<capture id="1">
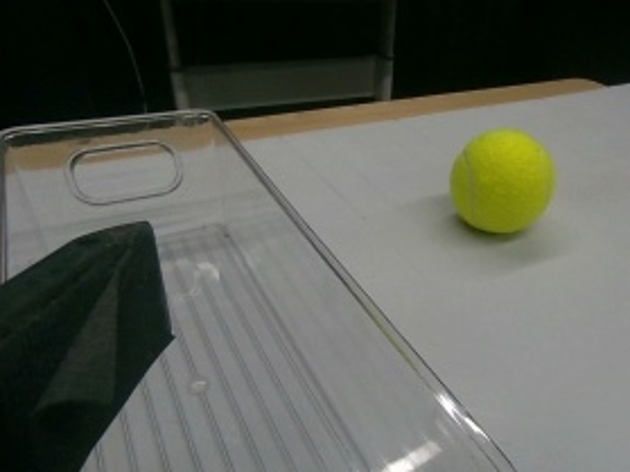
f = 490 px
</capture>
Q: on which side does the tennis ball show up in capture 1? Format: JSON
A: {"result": "right"}
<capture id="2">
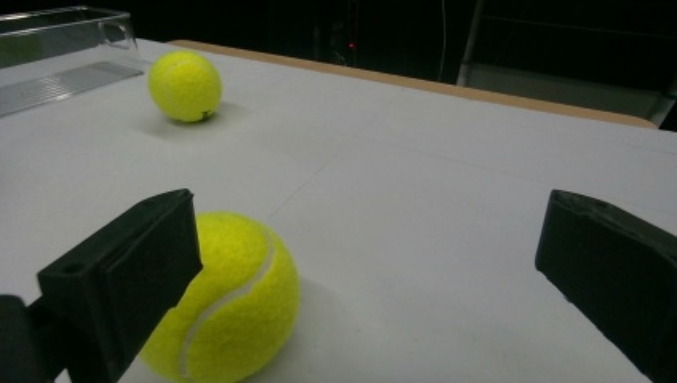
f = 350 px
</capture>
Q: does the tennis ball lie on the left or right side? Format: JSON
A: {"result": "left"}
